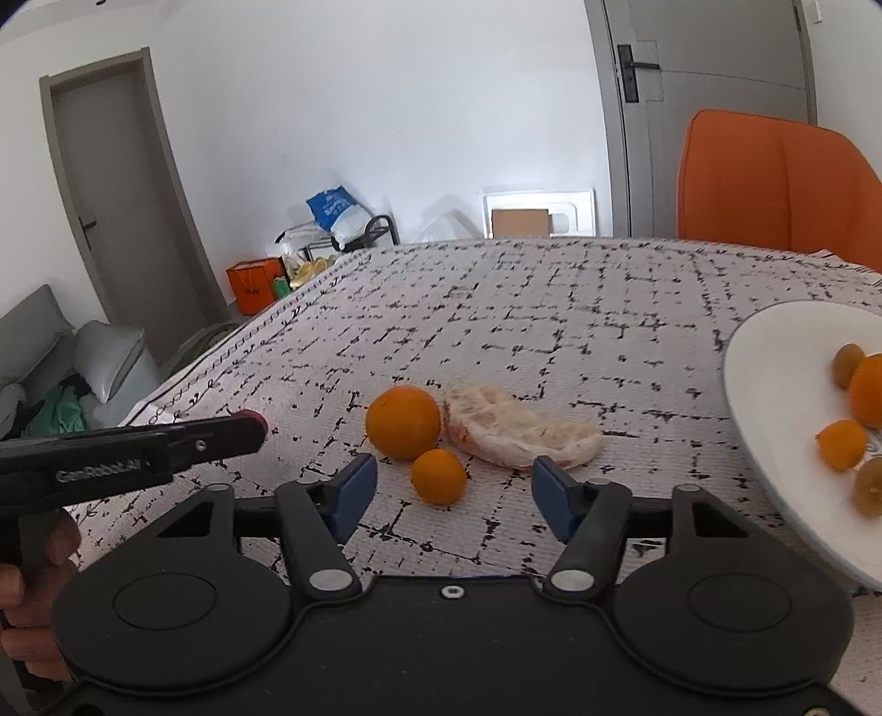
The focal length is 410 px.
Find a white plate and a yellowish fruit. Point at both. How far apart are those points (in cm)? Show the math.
White plate: at (782, 394), depth ≈ 16.7 cm
Yellowish fruit: at (439, 478), depth ≈ 17.3 cm
Gap in the image plane ≈ 18.4 cm
Depth gap = 17.3 − 16.7 = 0.6 cm
Distance = √(gap in the image plane² + depth gap²) = √(18.4² + 0.6²) = 18.4 cm
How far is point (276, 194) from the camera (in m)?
2.008
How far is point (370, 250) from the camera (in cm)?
53.5
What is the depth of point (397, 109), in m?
1.540
